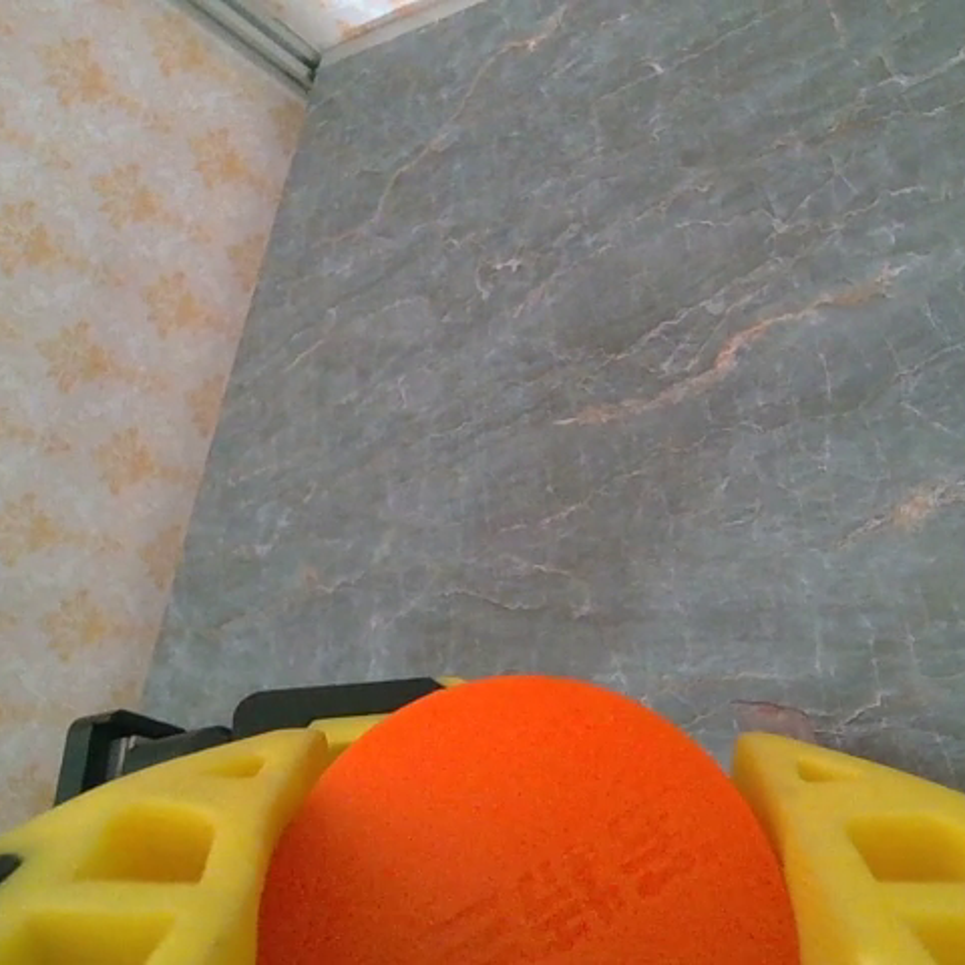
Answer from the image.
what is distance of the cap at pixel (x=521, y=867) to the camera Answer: About 69 mm
